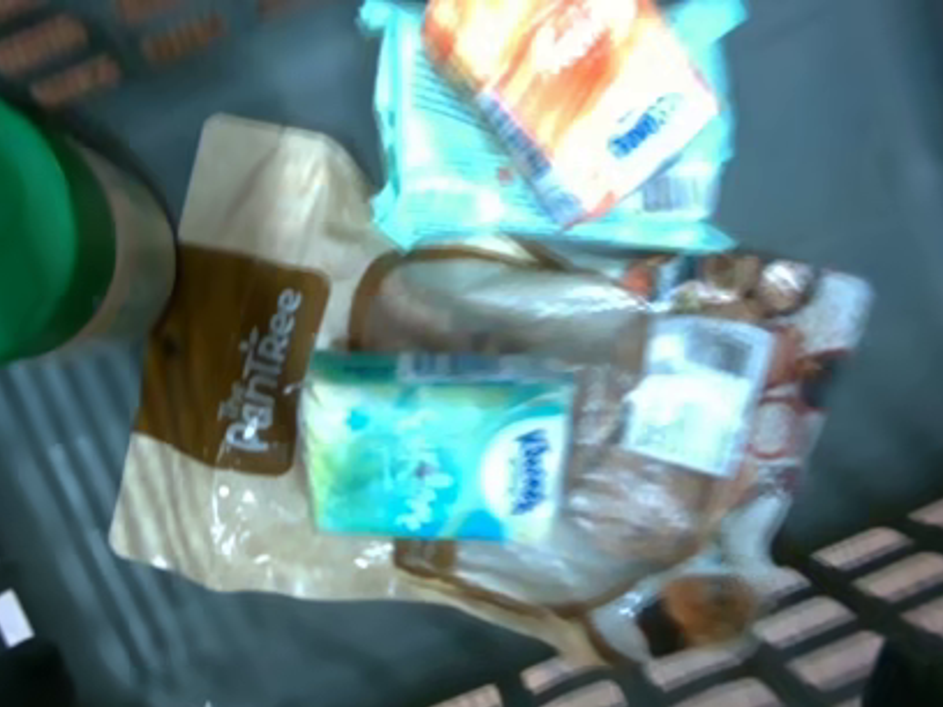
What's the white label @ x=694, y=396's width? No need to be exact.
Around 3 cm across.
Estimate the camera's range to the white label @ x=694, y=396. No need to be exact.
Roughly 24 cm.
